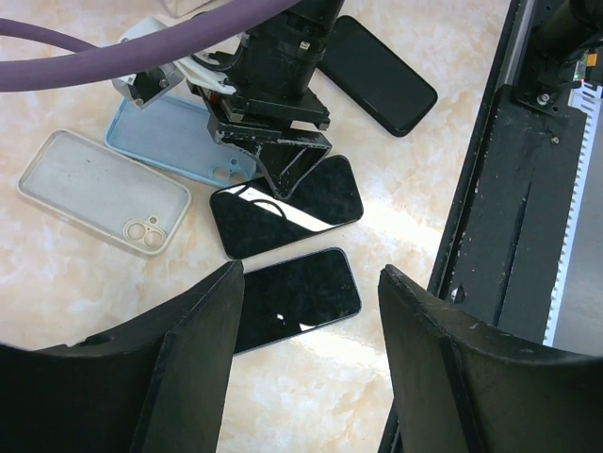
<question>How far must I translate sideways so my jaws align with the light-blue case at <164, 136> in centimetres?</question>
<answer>Seen from the wrist camera, the light-blue case at <164, 136> is offset from the fingertips by 14.8 cm left.</answer>
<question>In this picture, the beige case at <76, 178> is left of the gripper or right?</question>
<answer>To center on the beige case at <76, 178>, the arm must translate left.</answer>
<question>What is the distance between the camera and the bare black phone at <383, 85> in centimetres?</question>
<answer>In this image, the depth of the bare black phone at <383, 85> is roughly 41.9 cm.</answer>
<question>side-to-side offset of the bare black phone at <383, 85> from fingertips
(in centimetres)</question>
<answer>Laterally, the bare black phone at <383, 85> lies away from the gripper tips by 8.5 cm right.</answer>
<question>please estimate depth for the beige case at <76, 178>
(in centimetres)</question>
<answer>The beige case at <76, 178> lies at roughly 35.5 cm from the camera.</answer>
